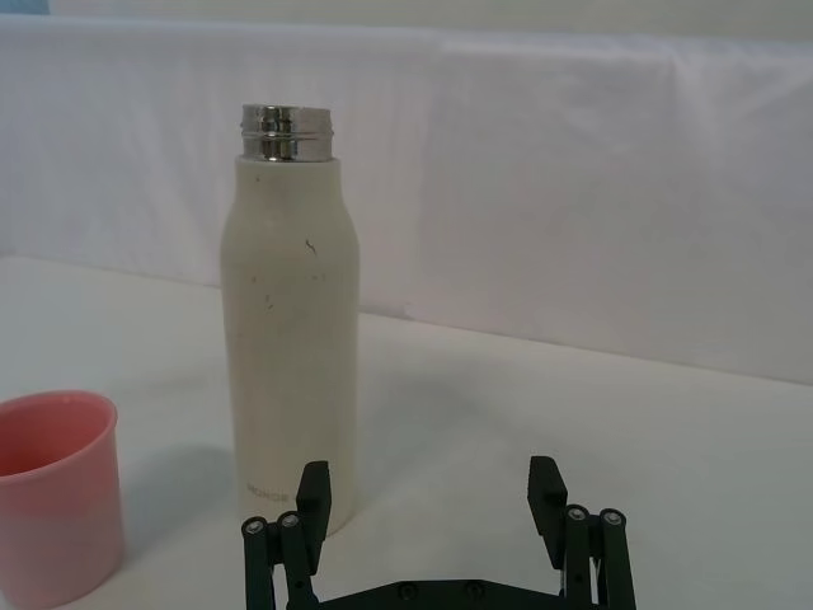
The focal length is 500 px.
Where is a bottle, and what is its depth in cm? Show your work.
Position in the image: (288, 248)
Endpoints: (225, 318), (356, 318)
Size in the image = 356 - 225 = 131 px
Physical size: about 6.2 cm
Depth = focal length * physical size / size in the image = 500 * 6.2 / 131 = 23.7 cm
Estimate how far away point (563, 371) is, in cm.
48.9
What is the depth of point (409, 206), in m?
0.527
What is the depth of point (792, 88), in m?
0.407
